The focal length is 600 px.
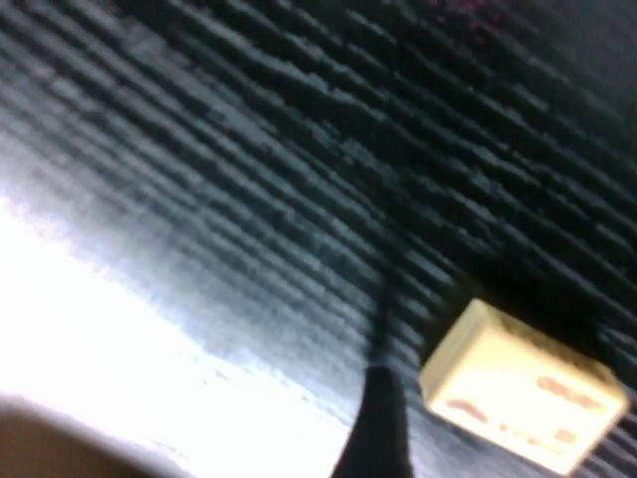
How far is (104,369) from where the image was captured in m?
0.132

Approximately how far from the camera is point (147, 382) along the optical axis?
0.434 ft

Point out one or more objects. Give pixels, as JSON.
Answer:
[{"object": "eraser", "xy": [522, 387]}]

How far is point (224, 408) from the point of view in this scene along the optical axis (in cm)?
13.3

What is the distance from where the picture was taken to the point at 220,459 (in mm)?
138

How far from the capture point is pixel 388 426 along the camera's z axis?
92mm

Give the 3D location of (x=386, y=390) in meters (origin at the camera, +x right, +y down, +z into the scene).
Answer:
(0.012, 0.024, 0.103)

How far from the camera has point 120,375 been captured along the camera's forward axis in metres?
0.132

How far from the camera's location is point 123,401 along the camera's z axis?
0.134 m

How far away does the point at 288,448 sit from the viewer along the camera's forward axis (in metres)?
0.136
